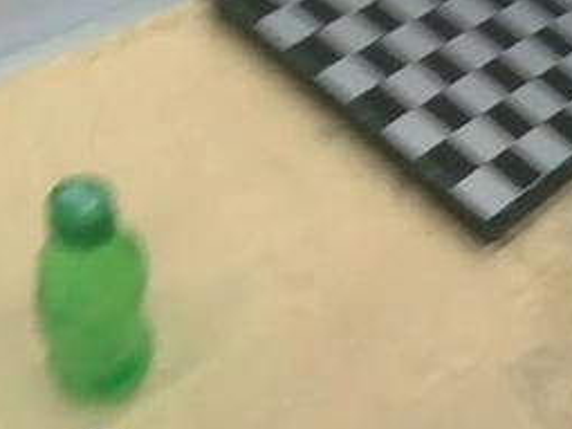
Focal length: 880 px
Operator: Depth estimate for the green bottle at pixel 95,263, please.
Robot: about 41.6 centimetres
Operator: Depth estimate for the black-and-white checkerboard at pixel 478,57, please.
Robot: about 71.8 centimetres
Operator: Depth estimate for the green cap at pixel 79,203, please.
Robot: about 39.5 centimetres
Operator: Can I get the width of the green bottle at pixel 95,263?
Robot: about 5.2 centimetres
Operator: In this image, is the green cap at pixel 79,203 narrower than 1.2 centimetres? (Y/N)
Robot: N
